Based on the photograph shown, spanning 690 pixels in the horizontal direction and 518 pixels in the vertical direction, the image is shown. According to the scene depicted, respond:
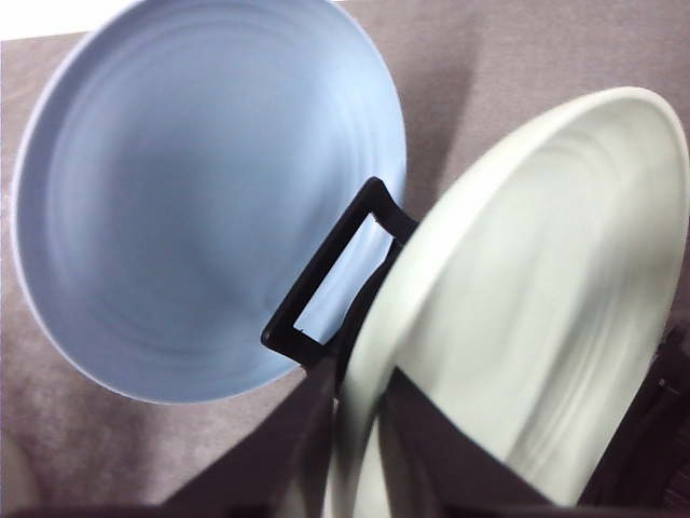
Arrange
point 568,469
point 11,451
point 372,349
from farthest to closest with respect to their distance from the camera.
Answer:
point 11,451, point 568,469, point 372,349

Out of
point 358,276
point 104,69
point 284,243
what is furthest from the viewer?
point 358,276

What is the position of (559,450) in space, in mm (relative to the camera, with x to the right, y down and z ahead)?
(86, 81, 206)

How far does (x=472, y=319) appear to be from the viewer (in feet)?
0.51

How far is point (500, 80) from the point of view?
0.35 metres

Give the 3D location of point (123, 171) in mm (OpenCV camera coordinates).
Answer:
(-94, -35, 199)

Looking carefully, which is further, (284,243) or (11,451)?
(11,451)

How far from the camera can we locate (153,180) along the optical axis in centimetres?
21.1

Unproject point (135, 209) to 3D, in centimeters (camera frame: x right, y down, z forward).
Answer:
(-9.3, -2.0, 20.9)

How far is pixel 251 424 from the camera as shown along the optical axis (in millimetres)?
310

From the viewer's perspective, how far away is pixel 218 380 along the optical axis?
25.9 cm

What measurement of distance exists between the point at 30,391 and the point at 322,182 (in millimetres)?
285

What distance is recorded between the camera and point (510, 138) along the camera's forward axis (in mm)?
128

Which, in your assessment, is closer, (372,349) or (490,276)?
(372,349)

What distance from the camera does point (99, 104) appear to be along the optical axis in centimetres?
18.1

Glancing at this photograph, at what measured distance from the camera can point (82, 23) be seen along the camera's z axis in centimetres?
52.0

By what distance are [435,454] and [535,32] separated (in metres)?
0.35

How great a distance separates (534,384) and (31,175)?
19.9cm

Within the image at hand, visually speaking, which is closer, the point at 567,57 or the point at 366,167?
the point at 366,167

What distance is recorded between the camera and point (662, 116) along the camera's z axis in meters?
0.16

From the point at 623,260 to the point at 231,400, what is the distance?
24.4cm

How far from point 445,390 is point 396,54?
30.3 cm

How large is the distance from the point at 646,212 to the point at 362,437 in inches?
5.72
